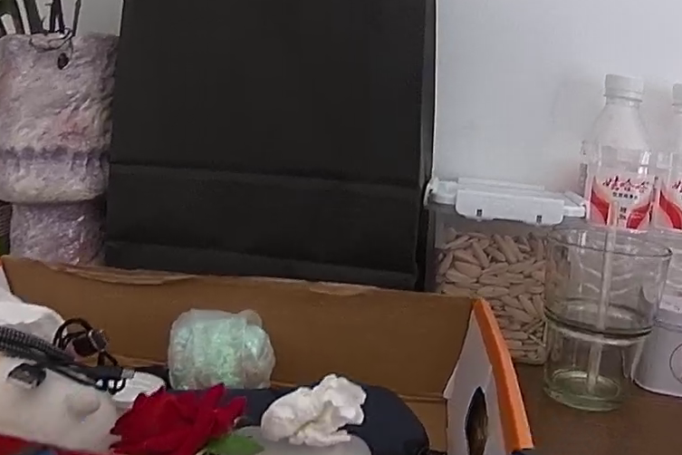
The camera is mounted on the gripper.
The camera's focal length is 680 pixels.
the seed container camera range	47.0 cm
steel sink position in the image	steel sink not found
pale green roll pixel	<219, 350>
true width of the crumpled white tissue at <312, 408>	2.4 cm
